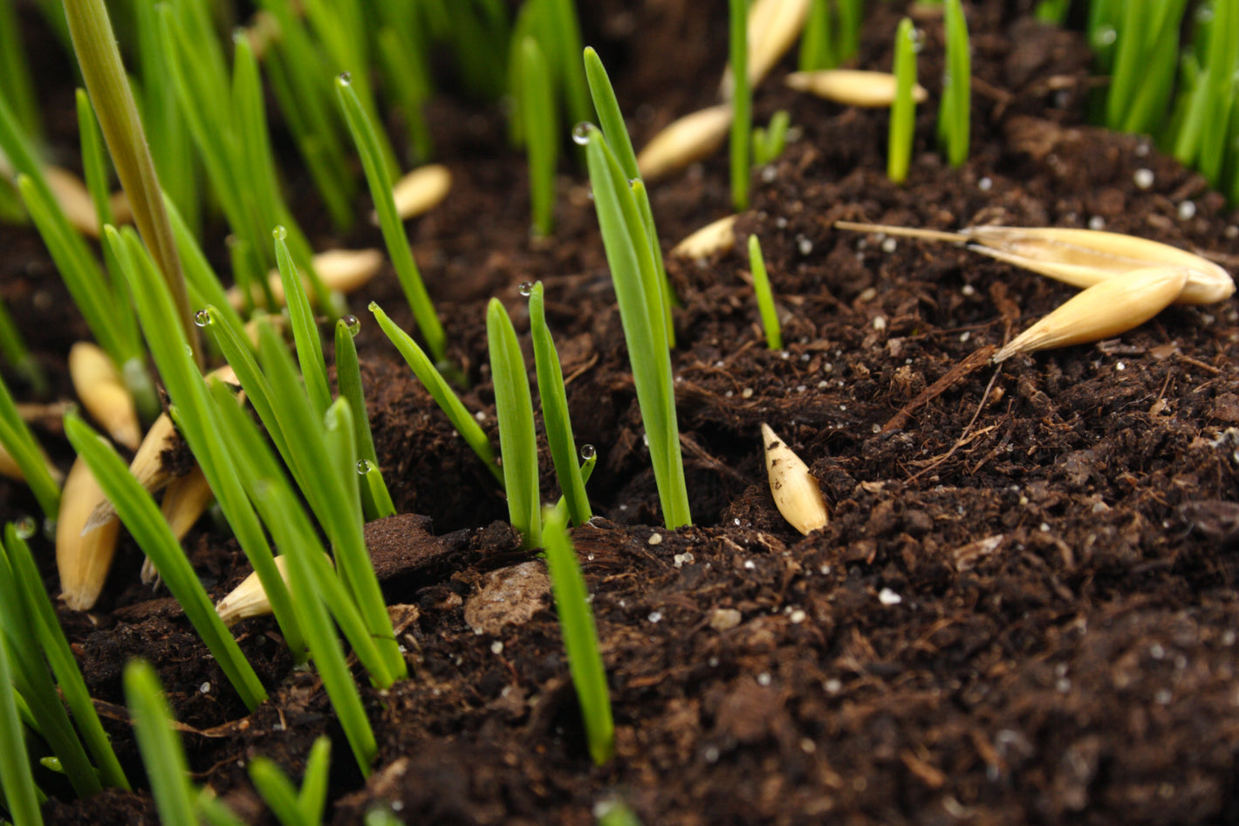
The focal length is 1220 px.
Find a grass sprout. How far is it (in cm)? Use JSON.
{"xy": [640, 324], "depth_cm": 6.2}
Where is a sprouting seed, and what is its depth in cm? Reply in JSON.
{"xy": [852, 87], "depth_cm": 9.6}
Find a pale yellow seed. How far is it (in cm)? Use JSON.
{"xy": [1103, 311], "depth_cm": 7.6}
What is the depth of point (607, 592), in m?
0.067
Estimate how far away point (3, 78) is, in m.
0.111
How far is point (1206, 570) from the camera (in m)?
0.063
